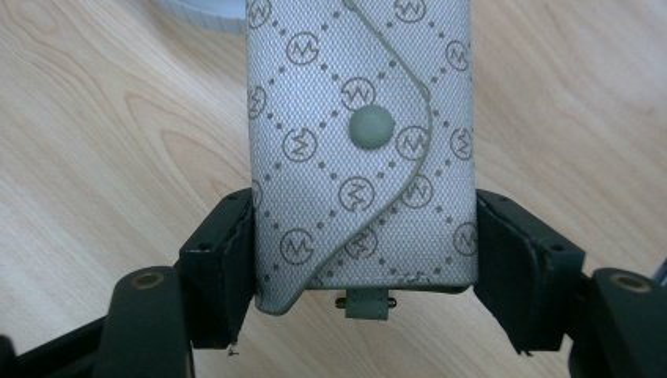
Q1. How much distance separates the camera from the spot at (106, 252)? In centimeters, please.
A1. 17.7 centimeters or so.

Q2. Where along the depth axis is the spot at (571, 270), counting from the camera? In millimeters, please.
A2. Depth: 65 millimeters.

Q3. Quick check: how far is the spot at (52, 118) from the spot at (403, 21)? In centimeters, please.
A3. ~19.5 centimeters

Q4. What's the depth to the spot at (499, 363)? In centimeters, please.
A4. Roughly 19.1 centimeters.

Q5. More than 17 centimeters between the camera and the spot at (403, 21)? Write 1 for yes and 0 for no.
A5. 0

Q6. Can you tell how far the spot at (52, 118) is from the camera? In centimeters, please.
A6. Roughly 18.2 centimeters from the viewpoint.

